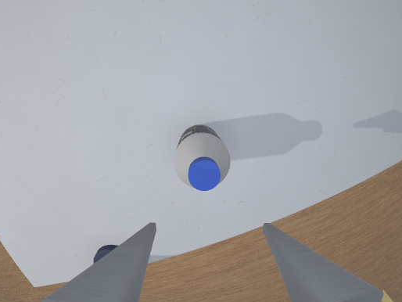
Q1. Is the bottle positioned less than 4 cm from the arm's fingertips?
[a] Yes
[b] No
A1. b

